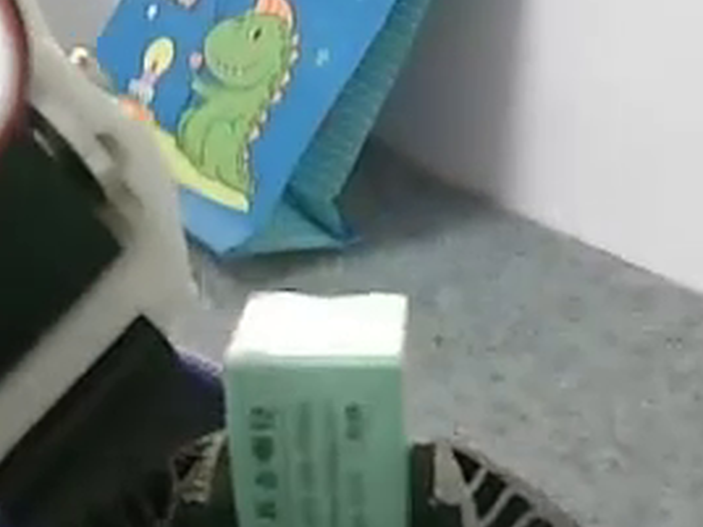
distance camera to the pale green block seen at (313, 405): 11 centimetres
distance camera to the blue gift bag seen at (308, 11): 62 centimetres
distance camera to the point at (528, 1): 58 centimetres
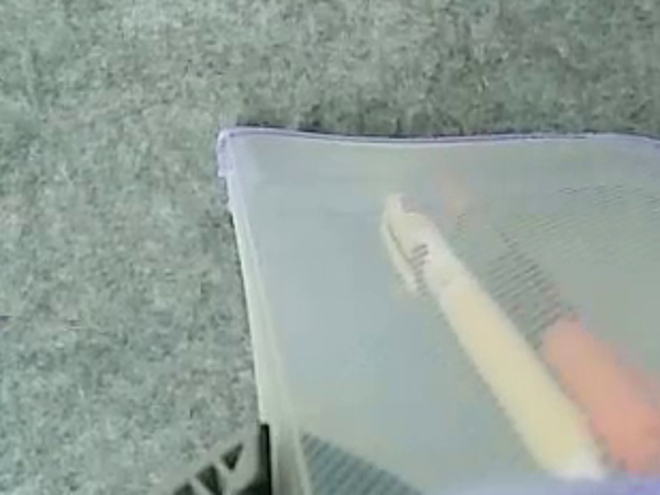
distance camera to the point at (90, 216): 28 centimetres
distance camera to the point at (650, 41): 29 centimetres
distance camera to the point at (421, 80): 29 centimetres
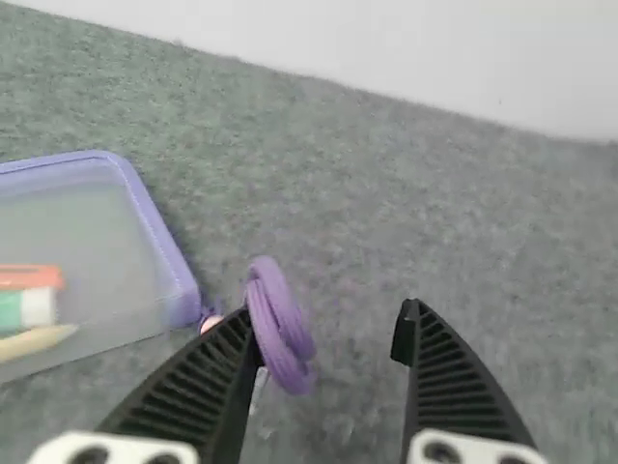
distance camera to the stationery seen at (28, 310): 22 centimetres
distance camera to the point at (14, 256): 25 centimetres
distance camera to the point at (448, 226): 37 centimetres
